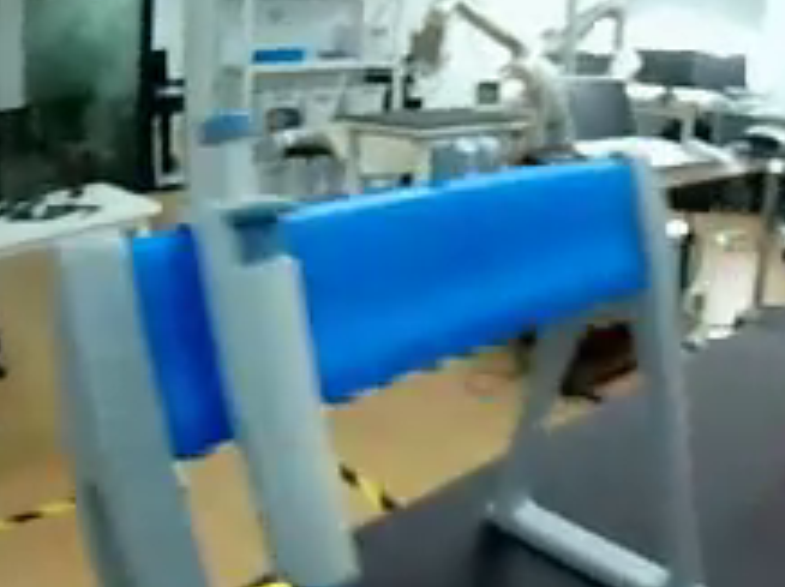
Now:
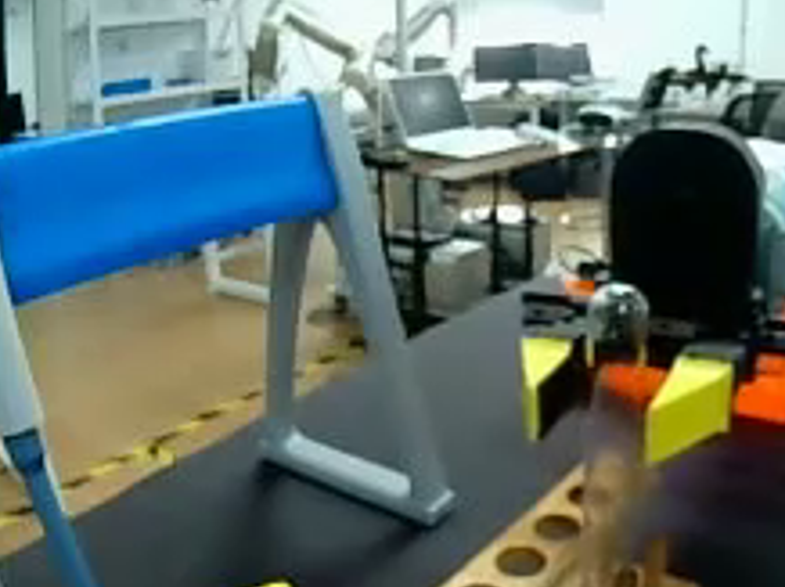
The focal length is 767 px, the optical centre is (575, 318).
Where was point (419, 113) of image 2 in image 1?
[588, 117]
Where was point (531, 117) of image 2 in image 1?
[684, 125]
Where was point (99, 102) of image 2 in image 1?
[249, 68]
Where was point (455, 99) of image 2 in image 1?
[623, 105]
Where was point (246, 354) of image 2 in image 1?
hidden
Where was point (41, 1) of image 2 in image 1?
out of view
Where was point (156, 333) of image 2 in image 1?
hidden
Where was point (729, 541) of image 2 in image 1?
out of view
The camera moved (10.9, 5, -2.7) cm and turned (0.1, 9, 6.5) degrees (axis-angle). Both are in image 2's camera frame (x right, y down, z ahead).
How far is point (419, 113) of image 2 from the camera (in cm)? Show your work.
Match in image 1: (588, 117)
Lens distortion: too large to triangulate
Depth by eye ≈ 242.2 cm
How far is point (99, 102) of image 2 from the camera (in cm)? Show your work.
Match in image 1: (249, 68)
Lens distortion: too large to triangulate
Depth by eye ≈ 363.8 cm
